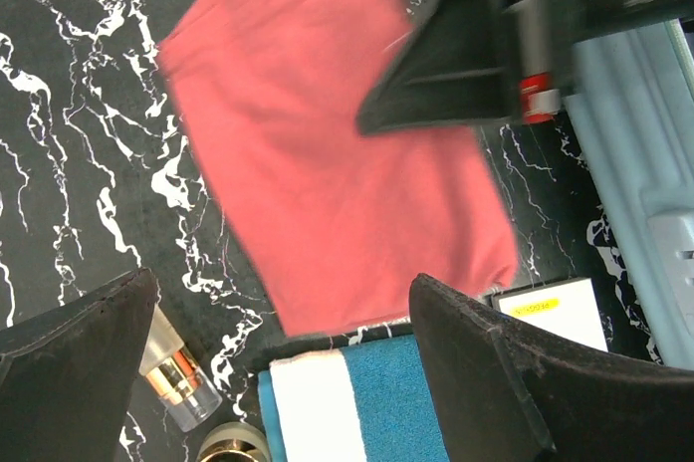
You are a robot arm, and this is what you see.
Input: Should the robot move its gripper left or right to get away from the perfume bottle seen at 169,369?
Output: Right.
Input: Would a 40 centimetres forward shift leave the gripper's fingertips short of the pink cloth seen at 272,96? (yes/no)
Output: No.
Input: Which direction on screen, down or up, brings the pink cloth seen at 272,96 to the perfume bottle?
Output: Down.
